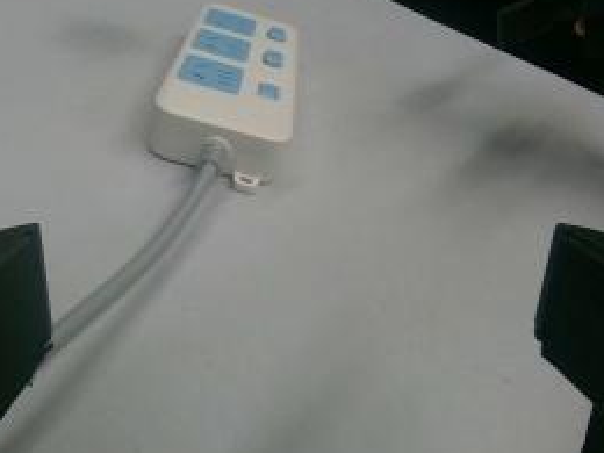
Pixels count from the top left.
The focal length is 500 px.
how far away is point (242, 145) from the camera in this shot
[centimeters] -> 24
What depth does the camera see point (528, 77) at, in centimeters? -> 52
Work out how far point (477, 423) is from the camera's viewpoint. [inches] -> 8
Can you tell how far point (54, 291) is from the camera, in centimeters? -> 18
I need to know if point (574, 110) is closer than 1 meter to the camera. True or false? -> true
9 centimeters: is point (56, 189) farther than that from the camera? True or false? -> true
